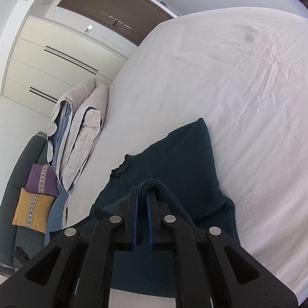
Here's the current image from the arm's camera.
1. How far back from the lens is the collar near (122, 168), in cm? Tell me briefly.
Looks like 43.3 centimetres.
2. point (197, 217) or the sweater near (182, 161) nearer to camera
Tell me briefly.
Point (197, 217) sits closer.
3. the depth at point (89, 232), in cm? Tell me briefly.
I'd say 6.7 centimetres.
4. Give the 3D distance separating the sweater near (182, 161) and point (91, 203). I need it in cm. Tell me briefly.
About 48.5 centimetres apart.
